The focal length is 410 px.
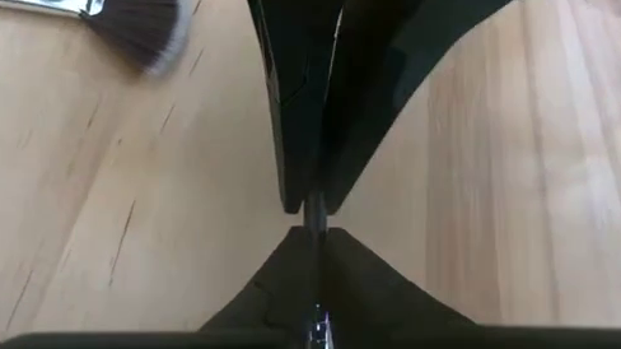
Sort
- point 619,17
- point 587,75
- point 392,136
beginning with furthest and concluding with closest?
point 619,17 → point 587,75 → point 392,136

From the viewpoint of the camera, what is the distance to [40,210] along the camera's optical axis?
11.3cm

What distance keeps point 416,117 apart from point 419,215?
4.2 cm

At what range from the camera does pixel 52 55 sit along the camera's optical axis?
134 mm

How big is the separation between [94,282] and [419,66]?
10.4cm

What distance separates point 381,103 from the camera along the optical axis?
10.7cm

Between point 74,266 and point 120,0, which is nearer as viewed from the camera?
point 74,266

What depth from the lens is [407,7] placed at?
0.311 feet

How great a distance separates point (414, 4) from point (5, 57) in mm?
130

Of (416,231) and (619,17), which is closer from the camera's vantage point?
(416,231)

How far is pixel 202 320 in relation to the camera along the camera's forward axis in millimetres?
114

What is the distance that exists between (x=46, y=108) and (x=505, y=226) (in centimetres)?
16.6

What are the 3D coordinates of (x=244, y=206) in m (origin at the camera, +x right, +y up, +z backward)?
(-0.021, -0.010, -0.132)

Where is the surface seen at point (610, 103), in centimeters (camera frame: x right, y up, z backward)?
(14.2, 3.4, -20.7)

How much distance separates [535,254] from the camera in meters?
0.16

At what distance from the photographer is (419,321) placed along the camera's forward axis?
0.06m

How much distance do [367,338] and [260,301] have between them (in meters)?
0.02

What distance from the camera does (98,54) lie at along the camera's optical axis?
0.14 meters

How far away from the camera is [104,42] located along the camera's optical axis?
0.466ft

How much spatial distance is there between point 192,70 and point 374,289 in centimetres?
11.0

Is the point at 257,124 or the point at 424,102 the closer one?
the point at 257,124

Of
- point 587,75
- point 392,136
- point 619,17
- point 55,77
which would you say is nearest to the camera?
point 55,77

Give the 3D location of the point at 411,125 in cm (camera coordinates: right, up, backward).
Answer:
(3.9, 1.9, -16.6)
